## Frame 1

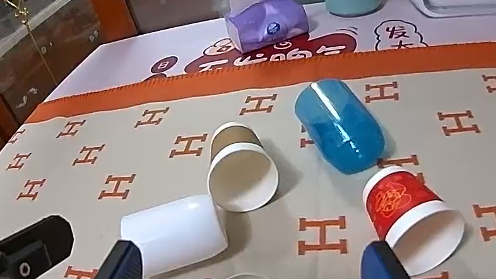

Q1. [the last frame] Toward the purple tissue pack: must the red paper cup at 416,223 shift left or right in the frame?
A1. Left.

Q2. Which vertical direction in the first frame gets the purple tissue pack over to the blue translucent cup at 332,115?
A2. Down.

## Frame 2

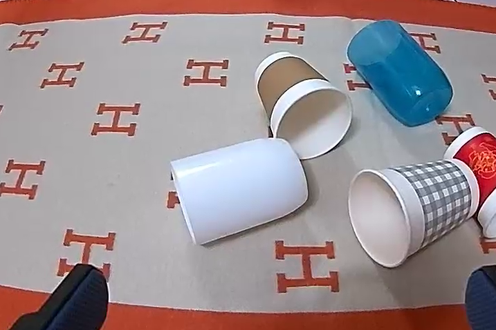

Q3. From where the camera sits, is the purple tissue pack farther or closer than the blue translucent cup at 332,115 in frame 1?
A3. Farther.

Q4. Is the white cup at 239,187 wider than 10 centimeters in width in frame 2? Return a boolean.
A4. False

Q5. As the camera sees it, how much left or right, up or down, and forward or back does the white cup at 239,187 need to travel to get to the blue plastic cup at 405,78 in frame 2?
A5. Right by 14.7 centimeters, then up by 9.4 centimeters, then forward by 9.4 centimeters.

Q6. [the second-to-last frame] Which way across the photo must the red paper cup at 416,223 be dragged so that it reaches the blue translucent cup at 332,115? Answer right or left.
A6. Left.

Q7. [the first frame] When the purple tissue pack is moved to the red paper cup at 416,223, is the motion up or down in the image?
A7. Down.

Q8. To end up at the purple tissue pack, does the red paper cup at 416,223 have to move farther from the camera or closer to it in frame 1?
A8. Farther.

